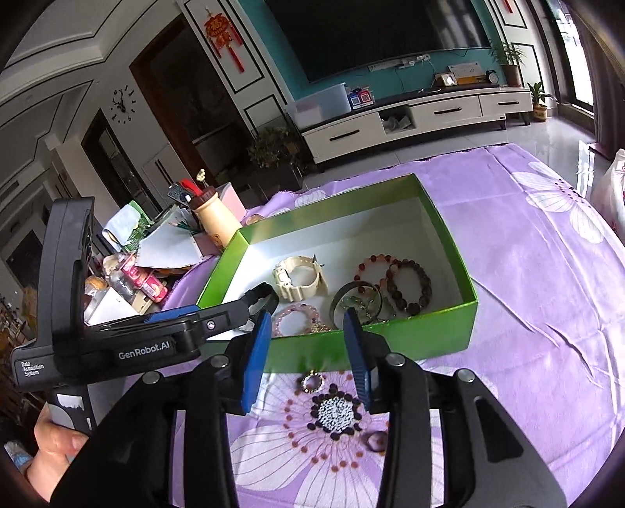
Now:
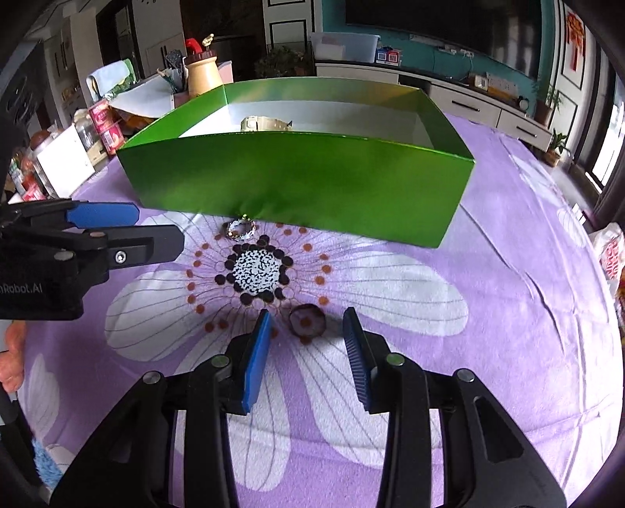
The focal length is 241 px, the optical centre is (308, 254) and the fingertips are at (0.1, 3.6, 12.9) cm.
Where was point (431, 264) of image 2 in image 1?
[464, 365]
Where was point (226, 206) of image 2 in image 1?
[294, 364]
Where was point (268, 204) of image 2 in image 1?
[326, 355]
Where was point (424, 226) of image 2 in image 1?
[453, 335]
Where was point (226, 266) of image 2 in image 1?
[312, 416]
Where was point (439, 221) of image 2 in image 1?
[464, 328]
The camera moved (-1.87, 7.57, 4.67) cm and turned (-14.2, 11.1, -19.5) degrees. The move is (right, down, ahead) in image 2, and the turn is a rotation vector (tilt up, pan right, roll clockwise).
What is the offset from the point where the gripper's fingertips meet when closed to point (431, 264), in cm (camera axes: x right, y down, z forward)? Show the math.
Same point in image 1: (464, 365)
Lens distortion: too large to triangulate
Depth by eye ≈ 14.9 cm
Right of the camera ≈ 8.4 cm
Down from the camera ≈ 0.7 cm
Offset = (right, down, depth) − fingertips = (8.4, 0.7, 14.9) − (0.1, 3.6, 12.9) = (8.3, -2.9, 2.0) cm
If I closed now, would that point be between the fingertips? no
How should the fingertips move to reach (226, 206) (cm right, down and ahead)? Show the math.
Same point in image 1: (294, 364)
Lens distortion: too large to triangulate
Depth by eye ≈ 17.6 cm
Right of the camera ≈ -6.3 cm
Down from the camera ≈ -3.7 cm
Offset = (right, down, depth) − fingertips = (-6.3, -3.7, 17.6) − (0.1, 3.6, 12.9) = (-6.4, -7.3, 4.7) cm
If I closed now, would that point be between the fingertips? no
